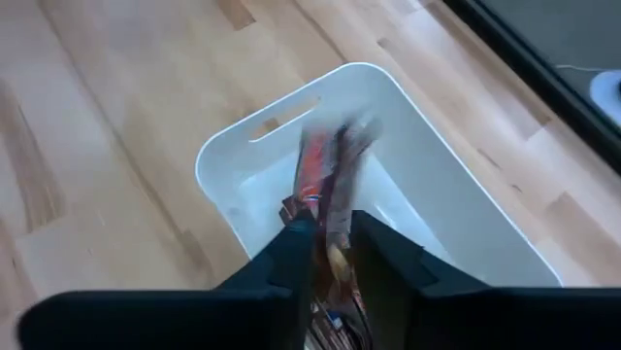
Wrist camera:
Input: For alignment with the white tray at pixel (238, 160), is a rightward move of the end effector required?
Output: No
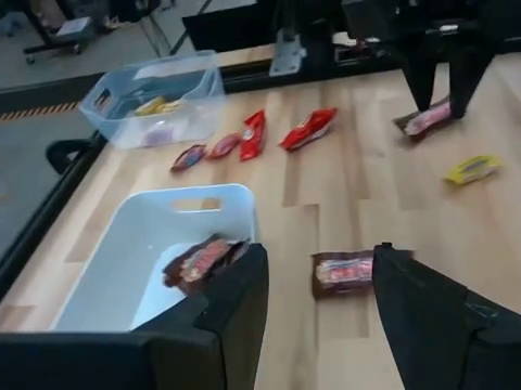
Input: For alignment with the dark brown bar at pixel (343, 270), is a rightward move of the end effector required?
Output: Yes
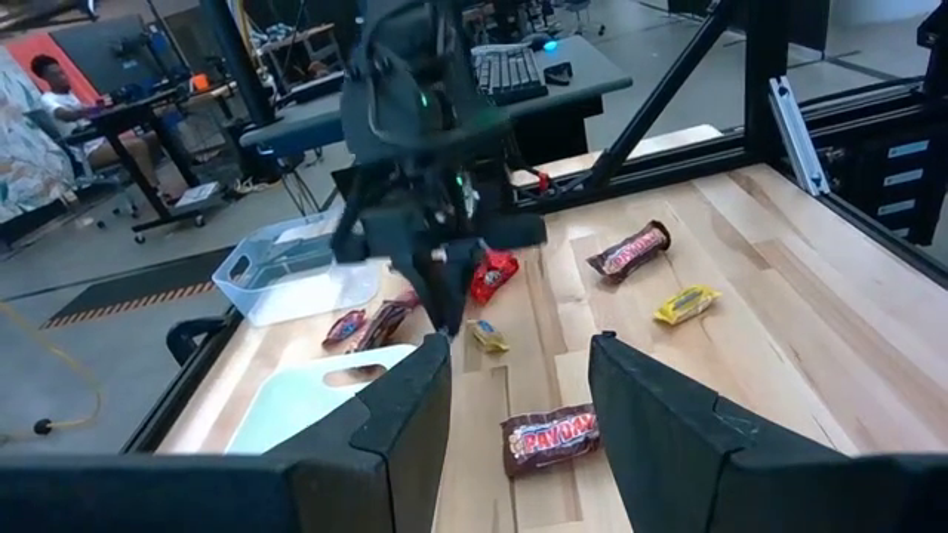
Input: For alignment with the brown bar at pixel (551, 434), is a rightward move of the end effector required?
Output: Yes
